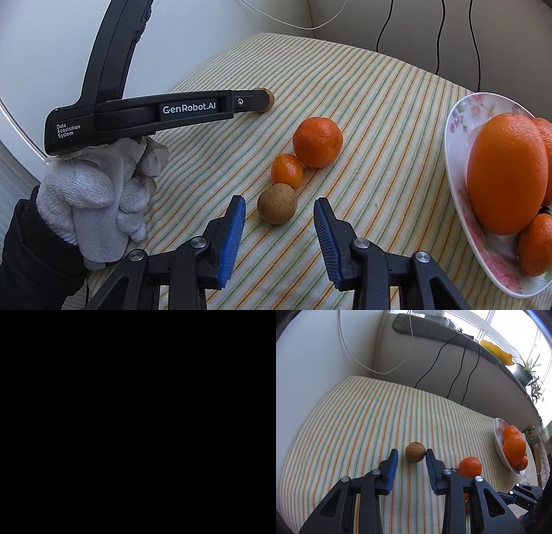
(1) What depth does the camera see the point at x=476, y=359 at? Give it in inches. Answer in a sentence.
Solution: The z-distance from the camera to the point at x=476, y=359 is 10.8 inches.
(2) Tell me if the point at x=438, y=500 is farther away than the point at x=452, y=391.
Solution: No
(3) Which of the two, the point at x=483, y=361 or the point at x=340, y=426, is further from the camera? Answer in a sentence.
Solution: Of the two, the point at x=483, y=361 and the point at x=340, y=426, the farther is the point at x=483, y=361.
(4) What's the range from the camera to the small brown round fruit at pixel x=415, y=451? Give it in inches. Answer in a sentence.
Solution: The z-distance from the camera to the small brown round fruit at pixel x=415, y=451 is 4.6 inches.
(5) Which sits closer to the camera, the point at x=432, y=342 or the point at x=369, y=464, in this frame? Answer in a sentence.
Solution: In the comparison between the point at x=432, y=342 and the point at x=369, y=464, the closer to the camera is the point at x=369, y=464.
(6) Give the 3D distance separating the point at x=476, y=359 and the small brown round fruit at pixel x=415, y=451. Give it in inches. Answer in a sentence.
Solution: Going straight from the point at x=476, y=359 to the small brown round fruit at pixel x=415, y=451 covers 15.1 inches.
